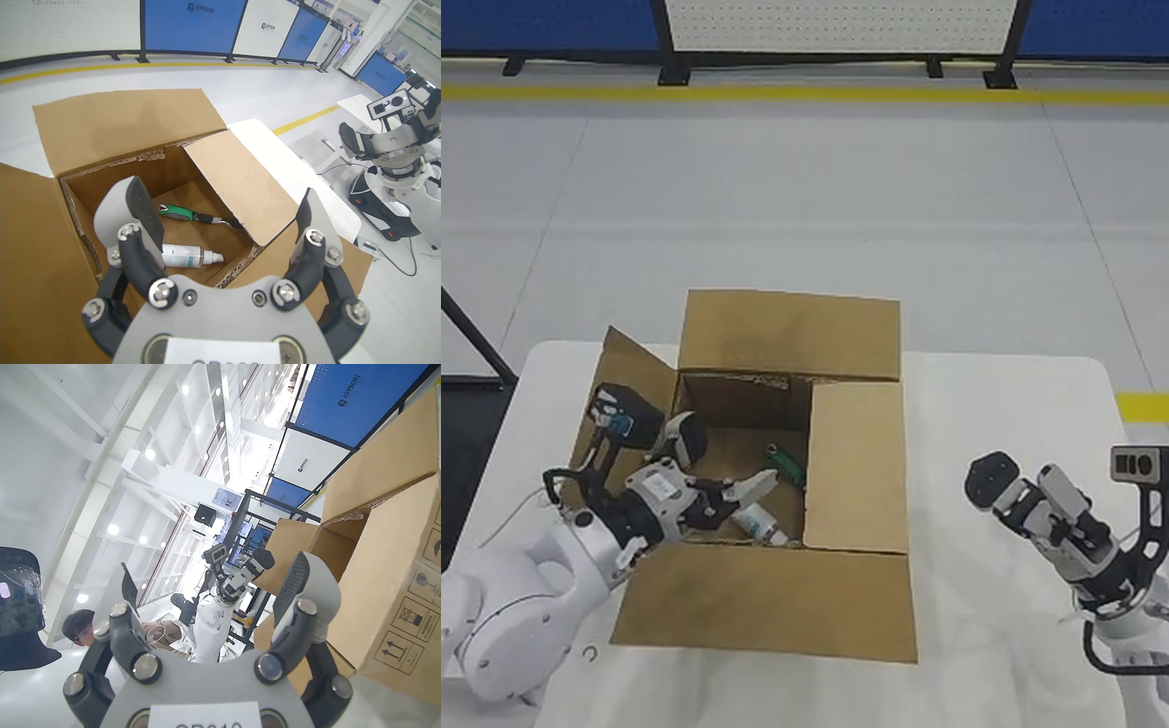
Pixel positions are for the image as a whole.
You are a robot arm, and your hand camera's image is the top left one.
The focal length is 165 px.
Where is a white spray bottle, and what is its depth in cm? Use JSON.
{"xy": [187, 256], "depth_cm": 30.6}
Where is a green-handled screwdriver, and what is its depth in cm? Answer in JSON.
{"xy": [182, 214], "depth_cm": 36.7}
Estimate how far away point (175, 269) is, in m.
0.320
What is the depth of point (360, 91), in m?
4.736
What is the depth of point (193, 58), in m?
2.472
